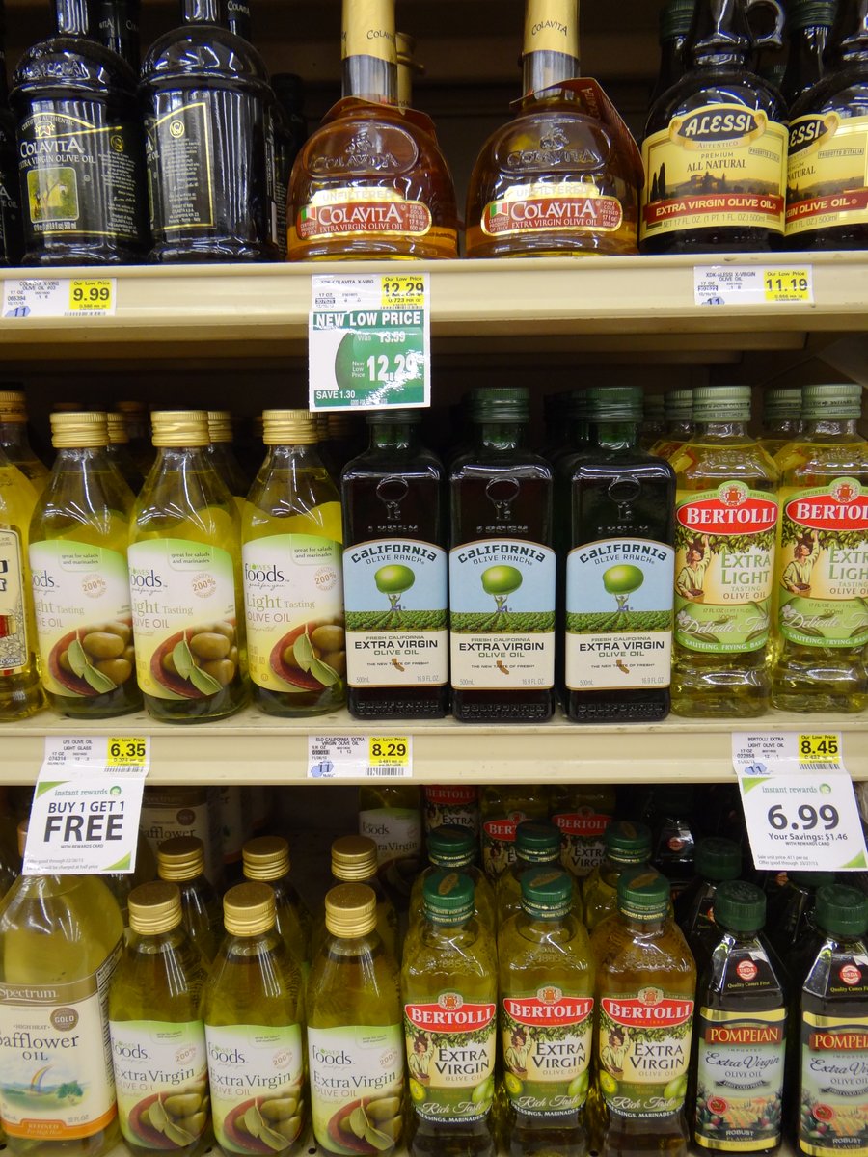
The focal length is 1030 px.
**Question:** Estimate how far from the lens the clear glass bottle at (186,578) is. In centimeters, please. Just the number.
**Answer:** 77.6

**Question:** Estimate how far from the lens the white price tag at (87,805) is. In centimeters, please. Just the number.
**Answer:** 77.0

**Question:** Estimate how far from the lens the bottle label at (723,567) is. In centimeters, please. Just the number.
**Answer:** 77.8

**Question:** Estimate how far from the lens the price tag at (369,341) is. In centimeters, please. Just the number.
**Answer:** 71.4

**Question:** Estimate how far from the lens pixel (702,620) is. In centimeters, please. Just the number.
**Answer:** 79.0

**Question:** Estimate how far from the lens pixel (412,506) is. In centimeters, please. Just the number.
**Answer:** 76.6

